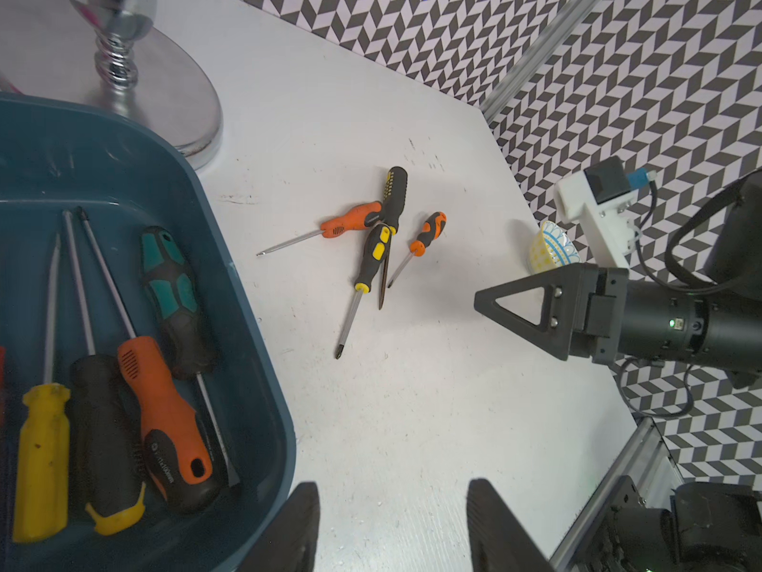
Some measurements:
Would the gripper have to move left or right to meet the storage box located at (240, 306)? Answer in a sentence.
For alignment with the storage box located at (240, 306), the direction of travel is left.
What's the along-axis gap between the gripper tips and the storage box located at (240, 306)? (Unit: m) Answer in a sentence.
The approach depth from the fingertips to the storage box located at (240, 306) is about 0.105 m.
